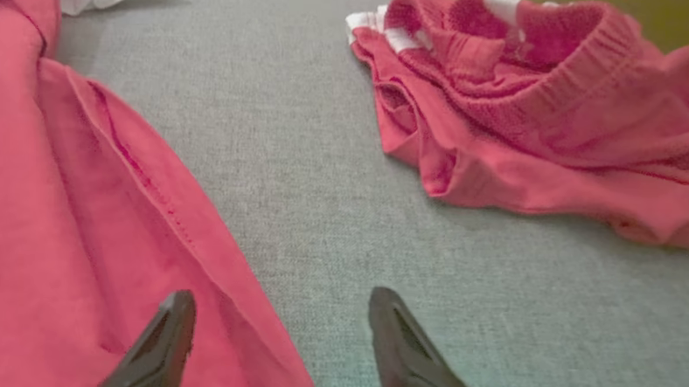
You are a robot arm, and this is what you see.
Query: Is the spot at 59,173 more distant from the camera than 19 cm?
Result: no
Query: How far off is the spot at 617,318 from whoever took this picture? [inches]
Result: 6.2 in
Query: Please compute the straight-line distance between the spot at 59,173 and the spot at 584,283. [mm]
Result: 184 mm
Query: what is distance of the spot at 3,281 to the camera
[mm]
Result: 104 mm
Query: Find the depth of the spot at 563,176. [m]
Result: 0.181 m
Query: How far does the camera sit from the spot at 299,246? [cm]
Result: 14.9 cm
